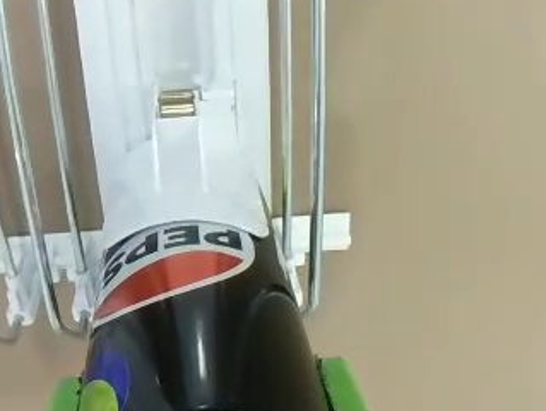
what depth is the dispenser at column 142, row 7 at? Close to 19.4 centimetres.
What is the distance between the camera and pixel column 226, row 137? It's about 20.1 centimetres away.
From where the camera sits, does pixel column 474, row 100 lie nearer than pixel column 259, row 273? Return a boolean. False
